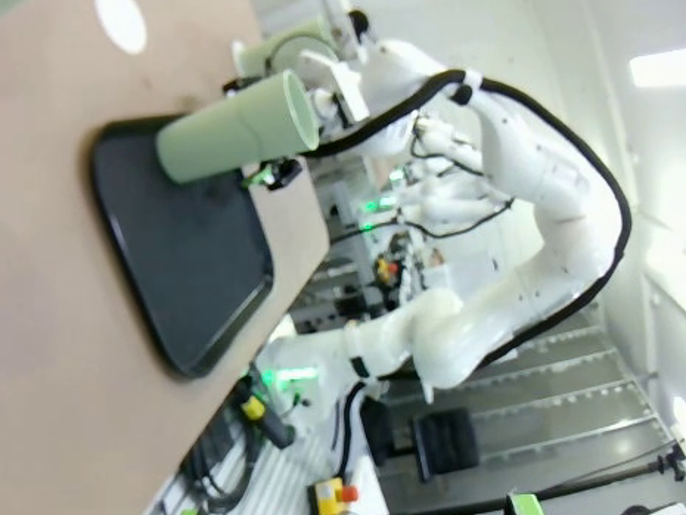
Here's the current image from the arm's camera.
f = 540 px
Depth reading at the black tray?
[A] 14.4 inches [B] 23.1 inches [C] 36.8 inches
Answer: B
